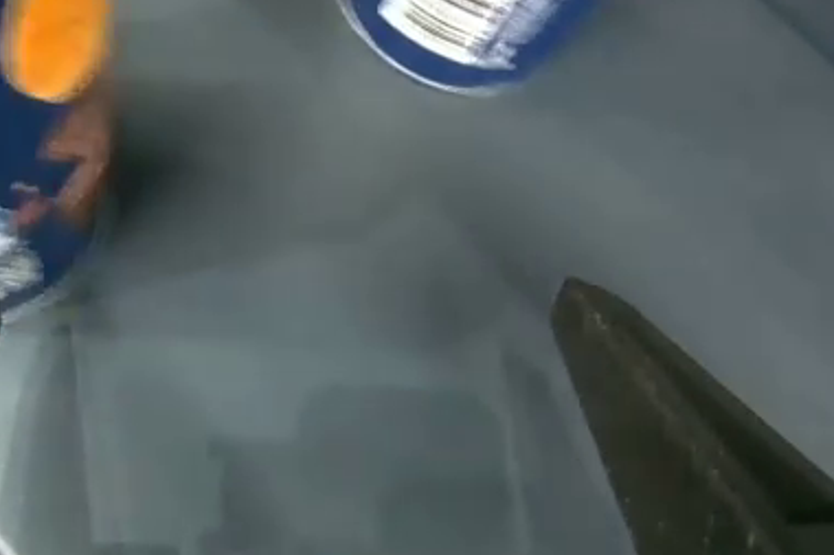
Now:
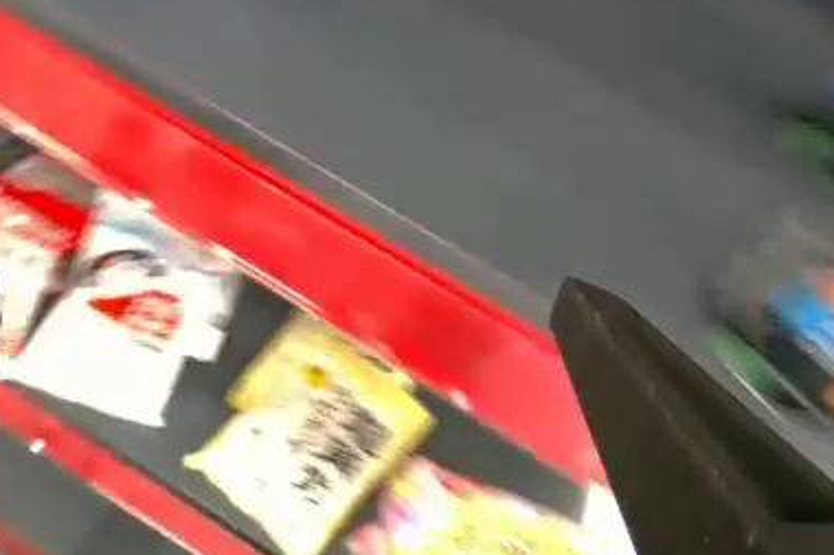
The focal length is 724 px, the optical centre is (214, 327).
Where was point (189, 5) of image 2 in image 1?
[199, 495]
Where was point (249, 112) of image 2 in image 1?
out of view
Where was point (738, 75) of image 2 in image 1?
out of view
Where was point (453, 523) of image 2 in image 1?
out of view
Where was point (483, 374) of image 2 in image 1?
out of view
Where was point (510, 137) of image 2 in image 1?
out of view
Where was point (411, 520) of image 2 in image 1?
out of view
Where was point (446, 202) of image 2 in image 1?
out of view
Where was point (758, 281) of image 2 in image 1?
out of view
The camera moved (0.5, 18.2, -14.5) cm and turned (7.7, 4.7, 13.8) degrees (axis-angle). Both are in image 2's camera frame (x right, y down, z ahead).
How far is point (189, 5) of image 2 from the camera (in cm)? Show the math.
Same point in image 1: (199, 495)
Lens distortion: small
Corrected for the turn = (199, 495) rotated by (-7.7, -4.7, -13.8) degrees = (192, 607)
Disparity in y = 607 − 5 = 602 px
Pixels from centre = 607 − 327 = 280 px
Depth = (focal length × move down − pixels from centre × move ahead) ÷ disparity = (724 × 18.2 − 280 × (-14.5)) ÷ 602 = (13176.8 − (-4060)) ÷ 602 = 17236.8 ÷ 602 = 28.6 cm
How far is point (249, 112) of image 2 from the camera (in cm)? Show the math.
Same point in image 1: out of view, so can't triangulate
Estimated depth ≈ 26.1 cm
